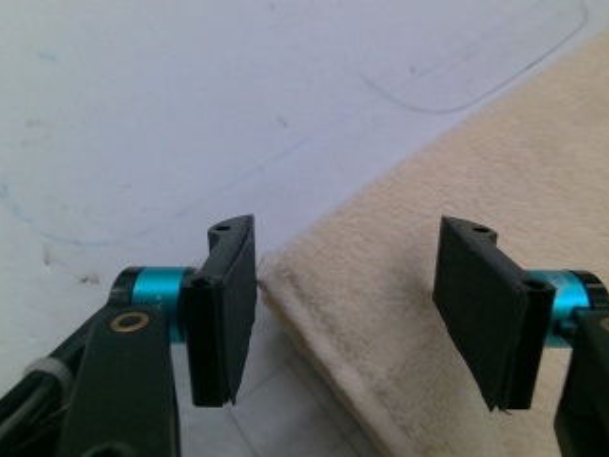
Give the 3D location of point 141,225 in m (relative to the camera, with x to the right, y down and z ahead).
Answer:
(-0.050, -0.001, 0.128)

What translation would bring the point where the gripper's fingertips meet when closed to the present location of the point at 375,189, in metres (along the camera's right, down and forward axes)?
(0.013, -0.020, 0.019)

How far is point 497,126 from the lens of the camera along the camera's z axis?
0.505 feet

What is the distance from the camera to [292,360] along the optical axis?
110 mm

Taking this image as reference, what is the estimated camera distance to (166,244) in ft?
0.410

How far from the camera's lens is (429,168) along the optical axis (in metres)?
0.138

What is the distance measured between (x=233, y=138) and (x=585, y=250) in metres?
0.120

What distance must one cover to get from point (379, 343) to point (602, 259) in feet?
0.260

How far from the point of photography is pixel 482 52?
18.7 cm

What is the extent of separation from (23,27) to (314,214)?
5.69 inches

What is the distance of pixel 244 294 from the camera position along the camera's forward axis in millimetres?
86

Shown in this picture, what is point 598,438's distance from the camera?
61 mm

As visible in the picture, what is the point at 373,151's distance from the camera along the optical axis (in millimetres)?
151

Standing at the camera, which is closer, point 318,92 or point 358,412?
point 358,412

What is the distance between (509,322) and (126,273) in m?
0.072

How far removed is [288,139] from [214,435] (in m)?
0.098

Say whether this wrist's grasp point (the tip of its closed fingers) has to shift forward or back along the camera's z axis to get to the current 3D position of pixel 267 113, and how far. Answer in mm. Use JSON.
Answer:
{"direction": "forward", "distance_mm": 42}

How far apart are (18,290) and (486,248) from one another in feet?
0.397

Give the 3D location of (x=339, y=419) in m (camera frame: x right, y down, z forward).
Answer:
(0.009, 0.049, 0.105)

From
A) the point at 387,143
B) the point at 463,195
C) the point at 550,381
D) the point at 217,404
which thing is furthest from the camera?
the point at 387,143

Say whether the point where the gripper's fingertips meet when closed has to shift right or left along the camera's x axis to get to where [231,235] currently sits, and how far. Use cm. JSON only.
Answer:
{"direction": "left", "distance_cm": 2.6}

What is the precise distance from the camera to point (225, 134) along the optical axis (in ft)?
0.488

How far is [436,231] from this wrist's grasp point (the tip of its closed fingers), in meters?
0.030

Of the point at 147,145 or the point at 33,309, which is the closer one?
the point at 33,309

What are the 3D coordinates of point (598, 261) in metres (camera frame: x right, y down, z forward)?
(0.088, 0.010, 0.122)

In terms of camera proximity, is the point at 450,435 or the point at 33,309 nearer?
the point at 450,435

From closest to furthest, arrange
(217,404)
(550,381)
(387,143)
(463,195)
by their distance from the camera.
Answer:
(217,404) < (550,381) < (463,195) < (387,143)
